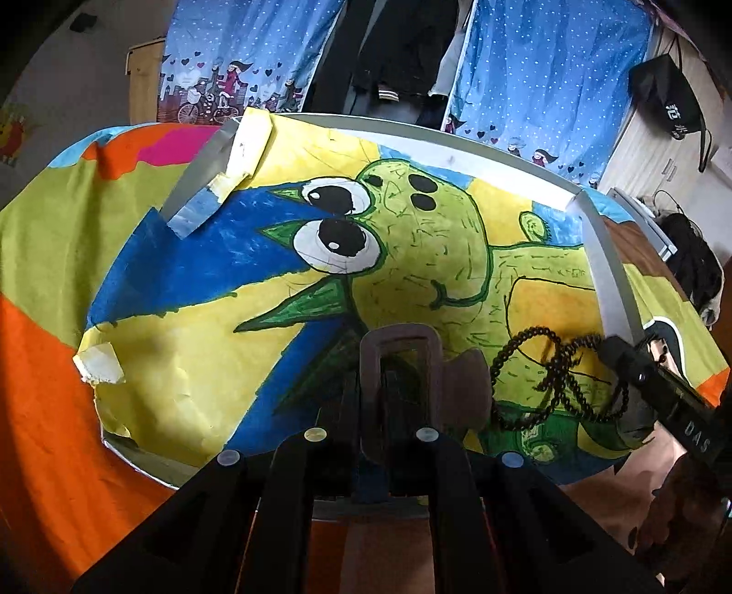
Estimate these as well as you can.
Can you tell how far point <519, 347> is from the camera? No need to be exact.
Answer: 16 cm.
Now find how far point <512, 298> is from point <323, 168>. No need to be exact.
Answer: 17 cm.
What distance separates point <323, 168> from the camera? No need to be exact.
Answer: 20 cm.
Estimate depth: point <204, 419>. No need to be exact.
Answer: 12 cm.
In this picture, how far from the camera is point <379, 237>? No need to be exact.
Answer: 18 cm.
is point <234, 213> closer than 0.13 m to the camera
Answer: No.
